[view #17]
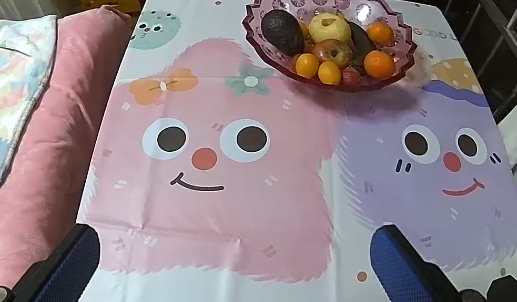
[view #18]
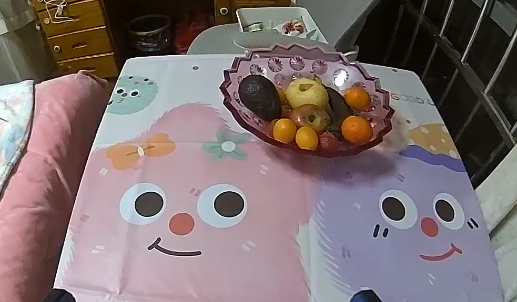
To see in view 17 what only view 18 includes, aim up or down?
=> up
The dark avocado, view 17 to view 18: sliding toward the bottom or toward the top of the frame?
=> toward the bottom
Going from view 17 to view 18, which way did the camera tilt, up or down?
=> up
